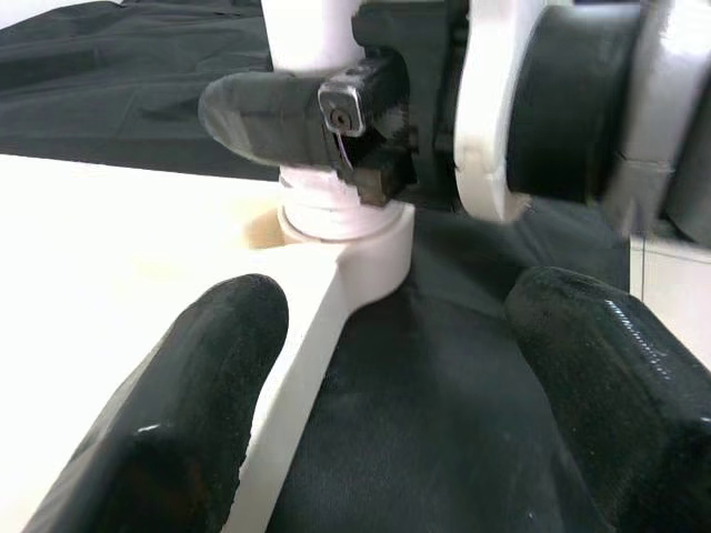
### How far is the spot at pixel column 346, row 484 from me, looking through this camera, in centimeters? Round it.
14 cm

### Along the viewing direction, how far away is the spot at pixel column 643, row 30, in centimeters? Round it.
8 cm

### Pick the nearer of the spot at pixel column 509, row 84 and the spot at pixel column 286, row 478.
The spot at pixel column 509, row 84

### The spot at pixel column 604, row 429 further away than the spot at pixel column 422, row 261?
No

